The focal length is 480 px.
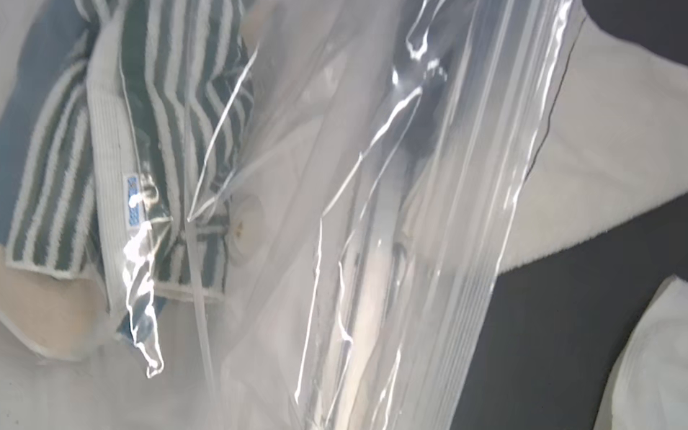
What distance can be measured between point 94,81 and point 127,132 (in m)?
0.039

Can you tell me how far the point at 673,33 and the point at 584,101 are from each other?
5.49 inches

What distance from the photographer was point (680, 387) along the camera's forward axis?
439 mm

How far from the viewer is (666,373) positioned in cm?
44.1

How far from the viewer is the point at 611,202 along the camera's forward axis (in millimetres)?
502

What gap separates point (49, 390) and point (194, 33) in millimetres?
267

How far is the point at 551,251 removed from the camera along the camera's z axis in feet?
1.543

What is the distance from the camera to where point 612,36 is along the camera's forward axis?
1.907 ft

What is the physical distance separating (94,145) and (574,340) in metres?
0.406

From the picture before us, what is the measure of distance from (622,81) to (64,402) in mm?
574

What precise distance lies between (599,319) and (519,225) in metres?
0.097

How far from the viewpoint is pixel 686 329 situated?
464 millimetres

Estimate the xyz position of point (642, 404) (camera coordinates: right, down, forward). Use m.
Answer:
(0.226, 0.143, 0.427)

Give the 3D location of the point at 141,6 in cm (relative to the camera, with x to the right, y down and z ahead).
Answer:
(-13.9, -13.3, 33.0)

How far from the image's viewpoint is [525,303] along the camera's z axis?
0.449 m

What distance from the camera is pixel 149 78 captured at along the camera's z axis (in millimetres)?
322

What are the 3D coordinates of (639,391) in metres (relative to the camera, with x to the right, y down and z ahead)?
(0.225, 0.134, 0.431)

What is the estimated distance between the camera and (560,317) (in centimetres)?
45.3
